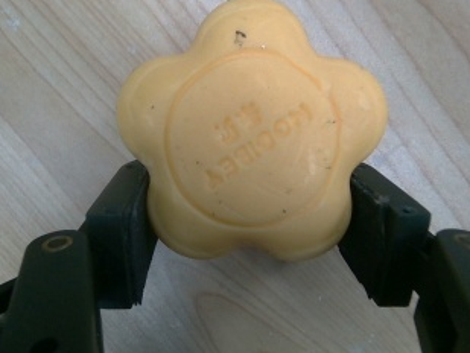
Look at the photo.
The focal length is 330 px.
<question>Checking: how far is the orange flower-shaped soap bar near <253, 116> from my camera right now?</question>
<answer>Estimated at 6.7 cm.</answer>
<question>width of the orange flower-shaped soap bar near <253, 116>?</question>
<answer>About 5.9 cm.</answer>
